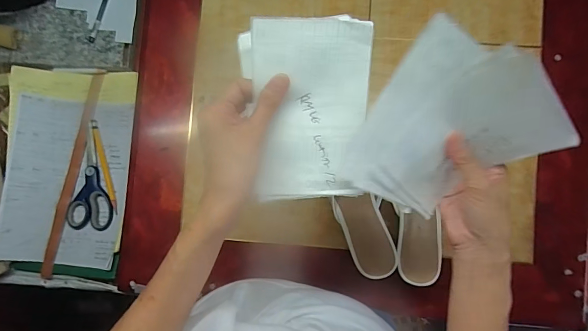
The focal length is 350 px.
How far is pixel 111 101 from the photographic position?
2.158 feet

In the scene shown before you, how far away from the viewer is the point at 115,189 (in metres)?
0.62

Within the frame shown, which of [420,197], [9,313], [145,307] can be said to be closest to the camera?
[145,307]

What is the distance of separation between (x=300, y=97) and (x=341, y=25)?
0.220ft

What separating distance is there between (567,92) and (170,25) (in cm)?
68.8

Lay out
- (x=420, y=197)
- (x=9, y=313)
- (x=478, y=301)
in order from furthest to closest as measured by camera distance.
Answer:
(x=9, y=313), (x=420, y=197), (x=478, y=301)

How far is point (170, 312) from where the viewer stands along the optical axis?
278 mm

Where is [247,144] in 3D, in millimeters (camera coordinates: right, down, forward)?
(-37, -17, 286)

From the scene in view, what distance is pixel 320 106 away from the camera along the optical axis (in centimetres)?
31.5

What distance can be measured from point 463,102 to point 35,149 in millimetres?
682

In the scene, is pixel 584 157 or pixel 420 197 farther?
pixel 584 157

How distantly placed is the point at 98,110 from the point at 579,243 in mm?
867

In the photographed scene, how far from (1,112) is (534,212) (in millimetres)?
947

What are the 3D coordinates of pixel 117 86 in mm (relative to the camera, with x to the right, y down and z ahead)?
(-329, -147, 657)

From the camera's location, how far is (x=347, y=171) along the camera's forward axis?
32.1 centimetres

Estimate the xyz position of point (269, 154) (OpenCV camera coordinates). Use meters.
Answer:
(-0.022, -0.010, 0.315)

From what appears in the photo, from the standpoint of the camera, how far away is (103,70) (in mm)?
659

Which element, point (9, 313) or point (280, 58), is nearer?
point (280, 58)

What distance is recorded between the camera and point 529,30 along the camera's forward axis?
2.034 feet

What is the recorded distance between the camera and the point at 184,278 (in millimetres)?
281

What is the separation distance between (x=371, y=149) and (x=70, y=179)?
1.871ft

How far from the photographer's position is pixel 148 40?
63.5cm

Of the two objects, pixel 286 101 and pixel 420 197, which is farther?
pixel 420 197
